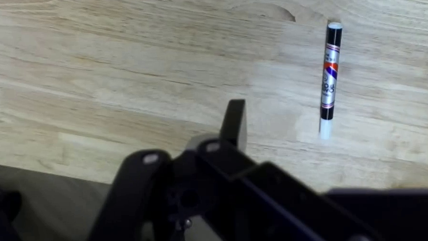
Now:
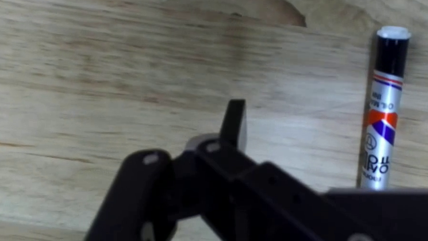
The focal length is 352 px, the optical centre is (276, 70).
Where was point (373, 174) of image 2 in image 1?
[326, 92]
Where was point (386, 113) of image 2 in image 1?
[331, 63]
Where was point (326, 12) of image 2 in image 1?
[305, 15]
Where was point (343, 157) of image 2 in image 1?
[314, 86]
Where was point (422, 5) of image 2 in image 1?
[349, 12]
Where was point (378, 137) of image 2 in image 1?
[328, 75]
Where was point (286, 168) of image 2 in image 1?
[285, 91]
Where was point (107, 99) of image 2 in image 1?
[201, 54]
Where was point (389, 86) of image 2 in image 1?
[333, 50]
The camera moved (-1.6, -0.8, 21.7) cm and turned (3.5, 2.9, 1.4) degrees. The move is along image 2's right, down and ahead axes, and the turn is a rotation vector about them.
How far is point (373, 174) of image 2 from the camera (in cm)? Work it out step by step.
Same point in image 1: (326, 92)
Lens distortion: small
With the camera's turn undone = (326, 92) rotated by (-3.5, -2.9, -1.4) degrees = (309, 112)
Parallax in x = 309 - 373 = -64 px
Pixels from centre = 309 - 276 = 33 px
Depth = (focal length * move right - pixels from centre * move ahead) / parallax = (352 * (-1.6) - 33 * 21.7) / (-64) = (-563.2 - 716.1) / (-64) = -1279.3 / (-64) = 20.0 cm
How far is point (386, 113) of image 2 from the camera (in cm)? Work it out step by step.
Same point in image 1: (331, 63)
Lens distortion: small
With the camera's turn undone = (331, 63) rotated by (-3.5, -2.9, -1.4) degrees = (313, 83)
Parallax in x = 313 - 386 = -73 px
Pixels from centre = 313 - 276 = 37 px
Depth = (focal length * move right - pixels from centre * move ahead) / parallax = (352 * (-1.6) - 37 * 21.7) / (-73) = (-563.2 - 802.9) / (-73) = -1366.1 / (-73) = 18.7 cm
